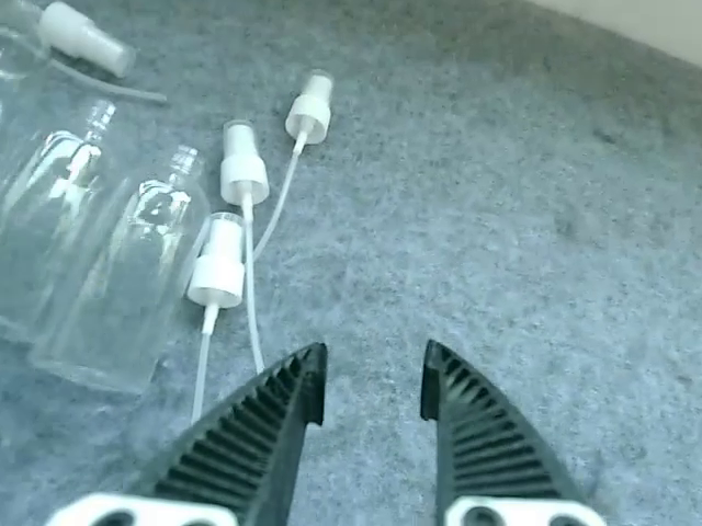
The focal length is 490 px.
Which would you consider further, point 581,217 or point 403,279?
point 581,217

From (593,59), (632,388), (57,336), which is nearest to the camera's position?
(57,336)

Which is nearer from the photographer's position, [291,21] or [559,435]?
[559,435]

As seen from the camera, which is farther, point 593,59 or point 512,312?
point 593,59

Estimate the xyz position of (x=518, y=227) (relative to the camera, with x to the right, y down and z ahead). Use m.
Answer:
(0.094, -0.022, 0.301)

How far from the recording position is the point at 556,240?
30.5 cm

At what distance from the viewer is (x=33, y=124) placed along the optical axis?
0.24m

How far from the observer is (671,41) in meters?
0.43

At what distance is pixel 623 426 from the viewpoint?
262 millimetres

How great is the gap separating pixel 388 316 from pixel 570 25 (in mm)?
320

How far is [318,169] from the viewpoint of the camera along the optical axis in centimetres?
27.7

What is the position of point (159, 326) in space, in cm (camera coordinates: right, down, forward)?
(-8.9, 2.7, 21.7)

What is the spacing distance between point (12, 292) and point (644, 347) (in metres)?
0.32

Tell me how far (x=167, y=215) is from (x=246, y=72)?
10.7 centimetres

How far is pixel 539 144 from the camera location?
0.34 metres

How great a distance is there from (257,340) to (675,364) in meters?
0.24

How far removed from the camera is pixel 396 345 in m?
0.24

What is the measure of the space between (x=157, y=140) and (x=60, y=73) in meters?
0.06

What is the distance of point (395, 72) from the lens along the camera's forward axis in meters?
0.33

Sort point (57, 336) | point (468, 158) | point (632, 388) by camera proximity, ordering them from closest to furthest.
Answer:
point (57, 336)
point (632, 388)
point (468, 158)

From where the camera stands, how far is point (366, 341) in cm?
24.1

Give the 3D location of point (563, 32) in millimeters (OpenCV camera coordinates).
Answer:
(163, -189, 405)

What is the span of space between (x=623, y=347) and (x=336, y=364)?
0.17 meters
